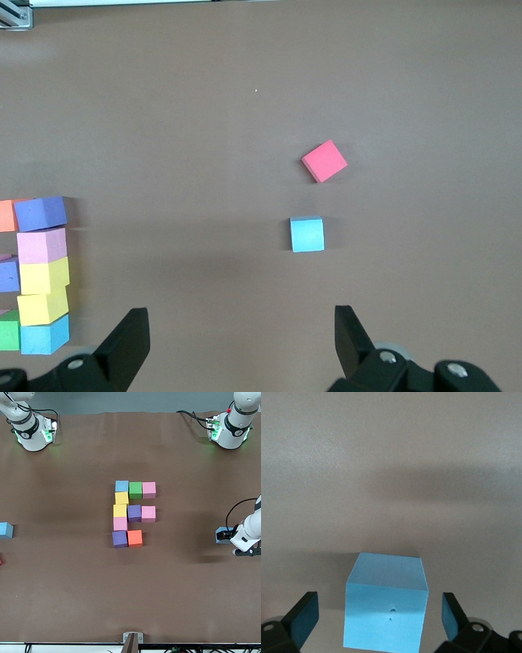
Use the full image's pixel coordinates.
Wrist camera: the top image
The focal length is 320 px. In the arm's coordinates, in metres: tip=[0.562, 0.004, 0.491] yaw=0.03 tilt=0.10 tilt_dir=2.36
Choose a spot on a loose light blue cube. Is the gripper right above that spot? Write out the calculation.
Loose light blue cube: at (307, 235)
Going straight down, the gripper lands at: (271, 215)
Offset right in the image ≈ 0.068 m
Offset up in the image ≈ -0.031 m
Image right, in the arm's axes = (cos(yaw), sin(yaw)) = (cos(0.03), sin(0.03)) = (1.000, 0.030)
Image up, in the arm's axes = (-sin(yaw), cos(yaw)) = (-0.030, 1.000)
Move = offset right × image right + offset up × image up = 0.068 × (1.000, 0.030) + (-0.031) × (-0.030, 1.000) = (0.069, -0.029) m
Goal = tip + move = (0.562, 0.004) + (0.069, -0.029) = (0.631, -0.025) m
Distance to move = √(0.069² + (-0.029)²) = 0.075 m
Lined up (within 0.02 m)? 0.075 ≥ 0.02, so no
